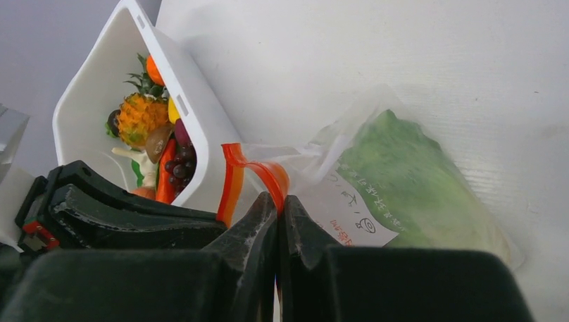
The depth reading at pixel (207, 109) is 43.2 cm.
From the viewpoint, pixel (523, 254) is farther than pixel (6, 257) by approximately 10.5 cm.
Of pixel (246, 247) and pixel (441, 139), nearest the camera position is pixel (246, 247).
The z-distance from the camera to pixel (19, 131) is 17.3 cm.
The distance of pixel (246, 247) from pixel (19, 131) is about 17.5 cm.
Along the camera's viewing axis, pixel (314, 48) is 46.3 cm out.
